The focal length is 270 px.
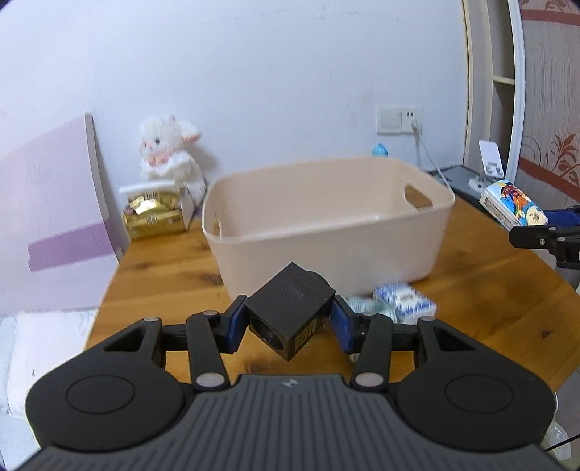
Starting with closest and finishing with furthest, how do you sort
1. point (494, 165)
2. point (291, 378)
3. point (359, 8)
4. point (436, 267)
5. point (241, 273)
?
1. point (291, 378)
2. point (241, 273)
3. point (436, 267)
4. point (359, 8)
5. point (494, 165)

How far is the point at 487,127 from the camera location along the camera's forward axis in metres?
0.767

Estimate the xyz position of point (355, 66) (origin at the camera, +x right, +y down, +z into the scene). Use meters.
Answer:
(0.175, -0.467, 0.627)

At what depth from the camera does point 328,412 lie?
0.049 metres

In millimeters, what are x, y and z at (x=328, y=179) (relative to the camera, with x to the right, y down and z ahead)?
(61, -94, 436)

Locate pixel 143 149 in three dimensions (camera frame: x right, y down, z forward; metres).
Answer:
(-0.335, -0.198, 0.529)

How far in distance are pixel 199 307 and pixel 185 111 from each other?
511mm

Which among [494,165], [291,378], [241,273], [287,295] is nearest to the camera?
[291,378]

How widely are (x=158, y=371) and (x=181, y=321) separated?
287 mm

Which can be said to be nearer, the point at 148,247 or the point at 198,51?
the point at 148,247

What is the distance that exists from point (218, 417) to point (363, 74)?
0.802 m

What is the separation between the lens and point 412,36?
0.595 metres

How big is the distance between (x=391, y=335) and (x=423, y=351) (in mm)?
14

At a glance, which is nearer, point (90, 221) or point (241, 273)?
point (241, 273)

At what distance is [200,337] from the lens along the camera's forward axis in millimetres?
83

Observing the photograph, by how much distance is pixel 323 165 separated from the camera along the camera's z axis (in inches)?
16.70

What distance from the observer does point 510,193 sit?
0.625ft

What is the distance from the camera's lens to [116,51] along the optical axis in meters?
0.461

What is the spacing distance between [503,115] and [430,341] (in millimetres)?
1133

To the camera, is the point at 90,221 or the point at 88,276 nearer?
the point at 90,221

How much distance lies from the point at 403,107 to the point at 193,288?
2.480 feet

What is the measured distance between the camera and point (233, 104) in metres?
0.622

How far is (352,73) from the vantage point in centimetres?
63.7
